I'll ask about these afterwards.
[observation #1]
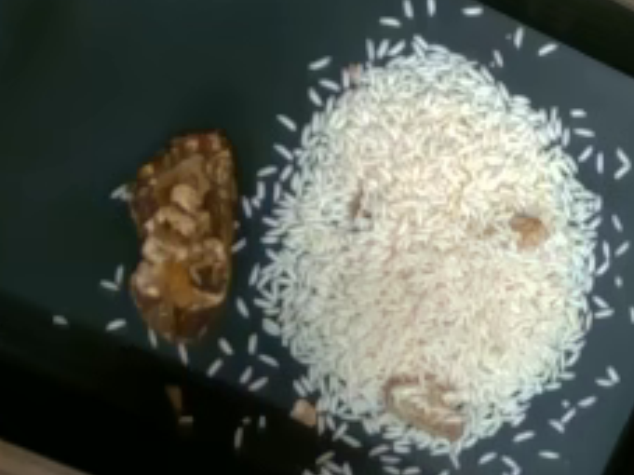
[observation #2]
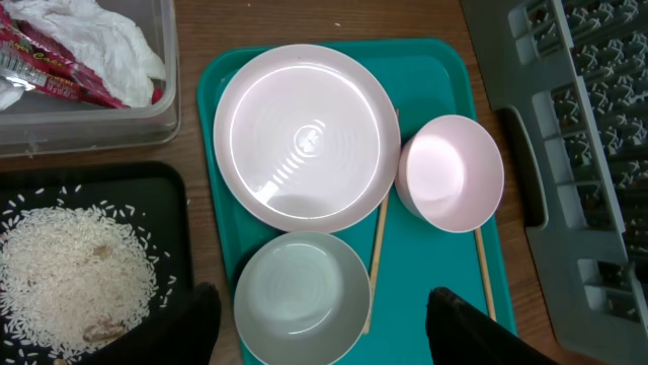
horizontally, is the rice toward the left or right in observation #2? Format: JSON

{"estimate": "left"}

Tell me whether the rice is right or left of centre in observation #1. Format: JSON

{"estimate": "right"}

